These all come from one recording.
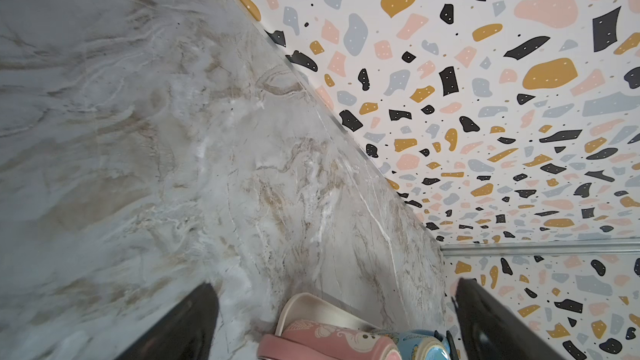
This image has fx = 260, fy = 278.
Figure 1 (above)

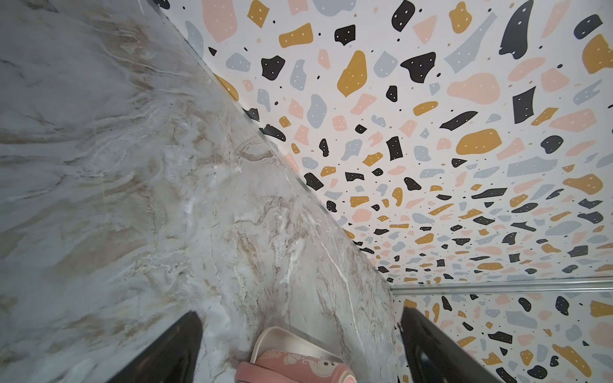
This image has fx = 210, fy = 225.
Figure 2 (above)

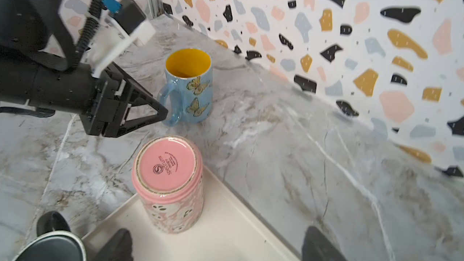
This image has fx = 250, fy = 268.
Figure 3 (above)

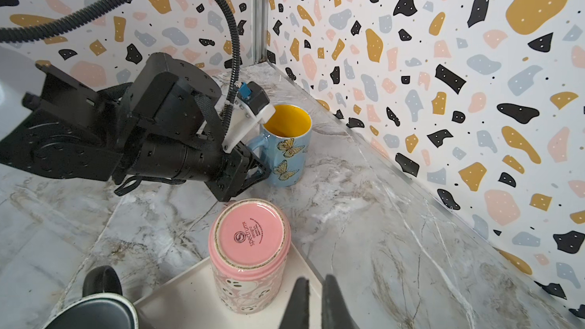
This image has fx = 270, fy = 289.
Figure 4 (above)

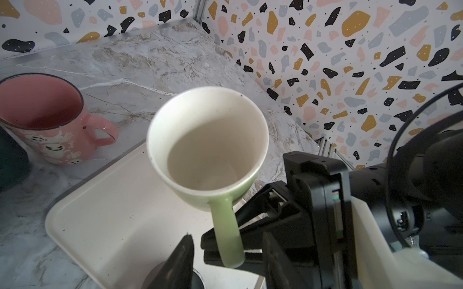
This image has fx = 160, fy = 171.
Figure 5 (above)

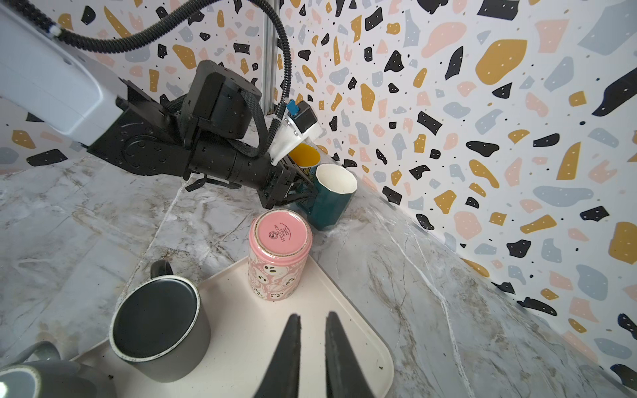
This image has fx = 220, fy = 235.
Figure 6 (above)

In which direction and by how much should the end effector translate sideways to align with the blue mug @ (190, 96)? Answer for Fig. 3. 4.5 cm left
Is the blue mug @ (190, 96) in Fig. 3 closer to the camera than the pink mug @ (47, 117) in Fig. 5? nope
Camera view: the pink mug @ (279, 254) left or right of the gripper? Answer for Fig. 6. left
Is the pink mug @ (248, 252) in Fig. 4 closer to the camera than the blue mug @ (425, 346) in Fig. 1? yep
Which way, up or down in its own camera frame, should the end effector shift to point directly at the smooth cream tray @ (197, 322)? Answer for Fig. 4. down
